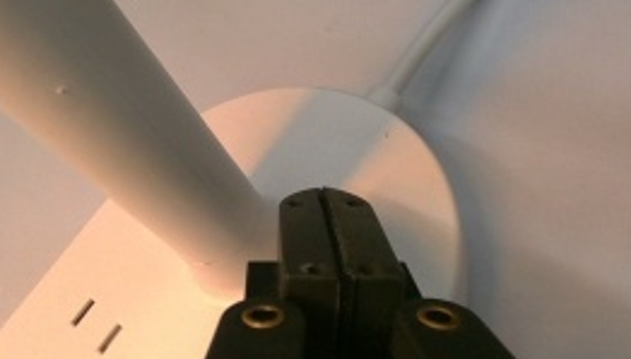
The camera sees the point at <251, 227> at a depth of 10.4 cm.
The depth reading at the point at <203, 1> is 23.7 cm.
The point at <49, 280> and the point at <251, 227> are 7.4 cm apart.
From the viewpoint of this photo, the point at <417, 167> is 12.6 cm away.
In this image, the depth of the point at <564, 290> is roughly 13.1 cm.
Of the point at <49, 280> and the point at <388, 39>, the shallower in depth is the point at <49, 280>.
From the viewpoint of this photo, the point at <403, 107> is 17.4 cm away.
